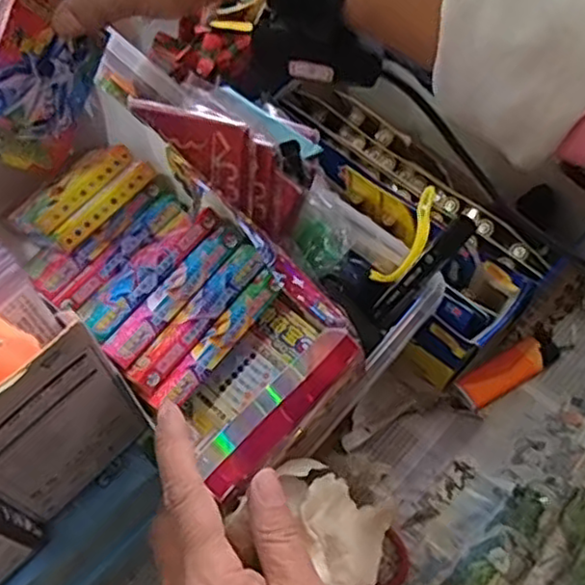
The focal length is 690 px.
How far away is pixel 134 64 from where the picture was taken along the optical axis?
55.6 centimetres

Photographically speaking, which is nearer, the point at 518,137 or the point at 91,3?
the point at 518,137

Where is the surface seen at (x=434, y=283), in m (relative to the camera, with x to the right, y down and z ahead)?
(0.086, -0.005, 0.425)

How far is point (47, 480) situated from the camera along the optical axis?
33.1 centimetres

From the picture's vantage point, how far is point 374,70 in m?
0.368

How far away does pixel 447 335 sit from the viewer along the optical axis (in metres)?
0.454

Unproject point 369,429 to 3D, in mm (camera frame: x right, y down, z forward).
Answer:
(54, 96, 484)

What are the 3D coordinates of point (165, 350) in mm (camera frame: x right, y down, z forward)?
(-60, 27, 323)

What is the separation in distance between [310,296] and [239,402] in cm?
7.0

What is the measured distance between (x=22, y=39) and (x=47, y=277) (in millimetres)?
122

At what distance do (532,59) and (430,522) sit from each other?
0.312 metres

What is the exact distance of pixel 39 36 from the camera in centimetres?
36.0

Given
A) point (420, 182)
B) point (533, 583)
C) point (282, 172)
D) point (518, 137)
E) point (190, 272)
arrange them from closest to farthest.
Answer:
point (518, 137) < point (190, 272) < point (282, 172) < point (533, 583) < point (420, 182)

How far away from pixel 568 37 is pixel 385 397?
11.28 inches

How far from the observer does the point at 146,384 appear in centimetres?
31.8

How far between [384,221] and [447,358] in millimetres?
112

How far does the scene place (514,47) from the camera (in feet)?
0.897

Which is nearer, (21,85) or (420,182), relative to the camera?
(21,85)

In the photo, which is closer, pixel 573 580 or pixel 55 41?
pixel 55 41

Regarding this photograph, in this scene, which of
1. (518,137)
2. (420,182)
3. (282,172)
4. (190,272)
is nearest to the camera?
(518,137)

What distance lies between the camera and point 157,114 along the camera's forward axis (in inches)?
15.99

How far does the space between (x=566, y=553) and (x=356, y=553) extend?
0.218 metres

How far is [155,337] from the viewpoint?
1.086 ft
